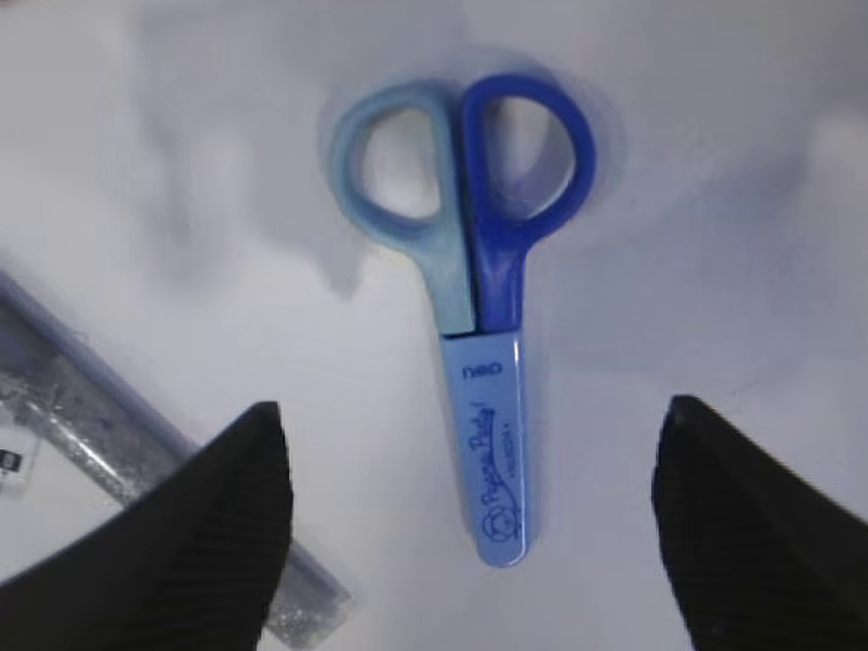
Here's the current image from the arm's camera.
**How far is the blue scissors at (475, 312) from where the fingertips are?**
3.9 cm

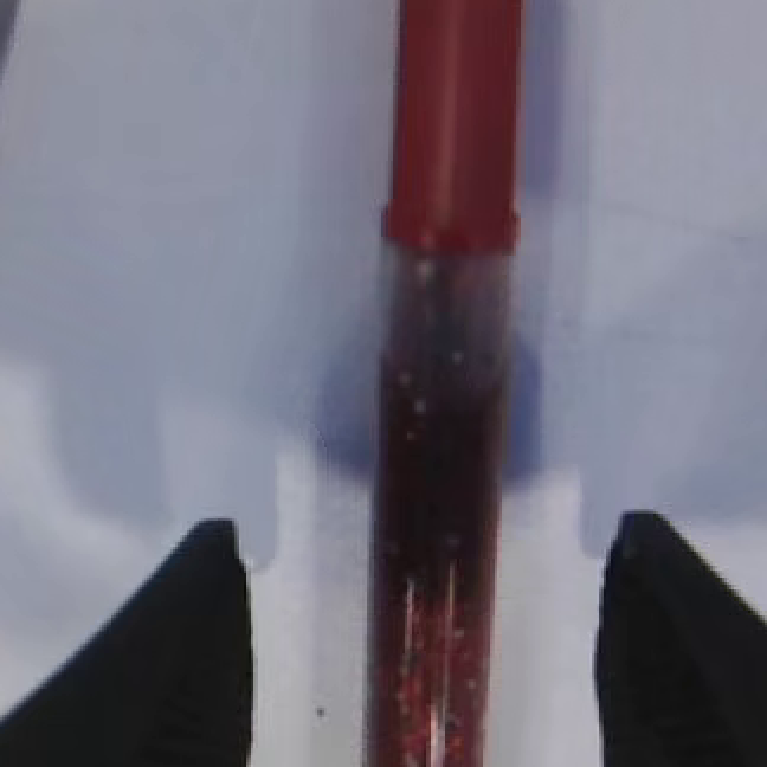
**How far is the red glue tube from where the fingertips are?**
0.3 cm

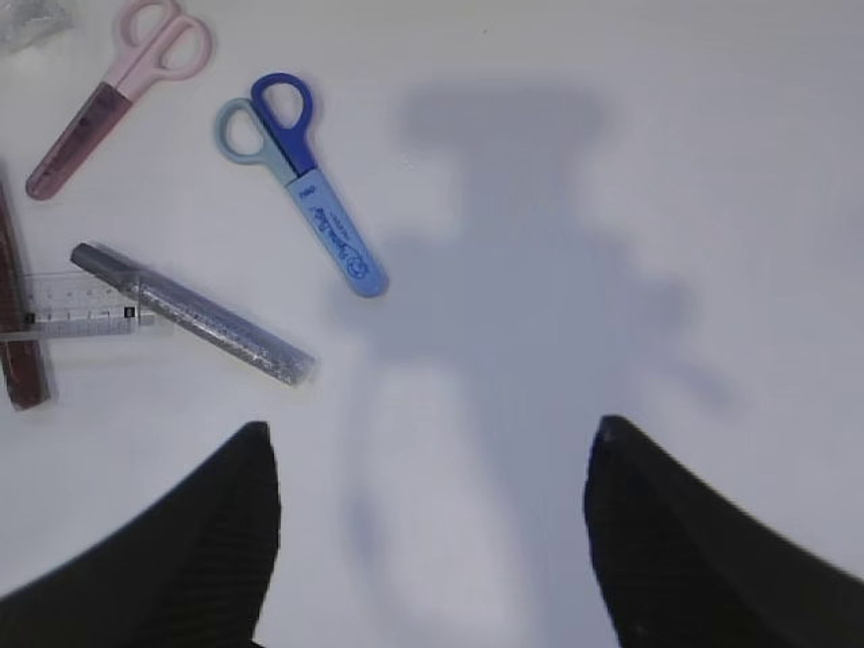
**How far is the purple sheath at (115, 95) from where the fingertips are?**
30.1 cm

